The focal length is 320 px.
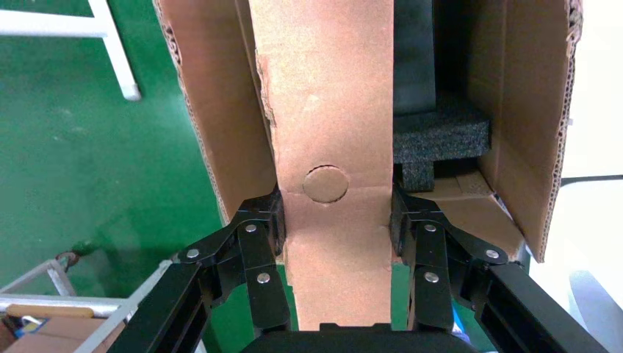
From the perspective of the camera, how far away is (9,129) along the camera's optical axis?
141.3 cm

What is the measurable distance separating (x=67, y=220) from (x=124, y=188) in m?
0.456

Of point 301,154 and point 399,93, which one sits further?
point 399,93

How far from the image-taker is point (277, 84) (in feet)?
0.437

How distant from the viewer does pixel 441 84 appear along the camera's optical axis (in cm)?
51.0

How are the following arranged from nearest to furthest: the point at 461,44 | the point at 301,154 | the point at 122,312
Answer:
the point at 301,154 → the point at 461,44 → the point at 122,312

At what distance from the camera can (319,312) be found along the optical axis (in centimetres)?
17.9

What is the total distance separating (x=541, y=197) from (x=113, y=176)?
1.565 m

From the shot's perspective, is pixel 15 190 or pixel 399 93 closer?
pixel 399 93

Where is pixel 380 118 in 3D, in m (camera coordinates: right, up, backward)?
(0.029, 0.027, -0.138)

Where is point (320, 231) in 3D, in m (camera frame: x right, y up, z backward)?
(0.004, -0.025, -0.159)

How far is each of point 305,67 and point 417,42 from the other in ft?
1.163

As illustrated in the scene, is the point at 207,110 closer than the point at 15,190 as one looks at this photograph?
Yes

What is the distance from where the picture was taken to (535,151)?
272 millimetres

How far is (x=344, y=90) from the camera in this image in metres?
0.134

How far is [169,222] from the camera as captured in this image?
1461 millimetres

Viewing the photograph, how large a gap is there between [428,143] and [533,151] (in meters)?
0.121

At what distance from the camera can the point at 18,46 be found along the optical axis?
1228 millimetres

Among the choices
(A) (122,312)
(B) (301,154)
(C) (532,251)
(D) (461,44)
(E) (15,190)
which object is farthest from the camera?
(E) (15,190)

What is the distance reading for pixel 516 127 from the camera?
309 mm

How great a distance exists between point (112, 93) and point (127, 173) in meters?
0.350

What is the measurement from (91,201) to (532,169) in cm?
174.9

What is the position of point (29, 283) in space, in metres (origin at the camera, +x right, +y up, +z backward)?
(-1.461, -0.533, -1.639)
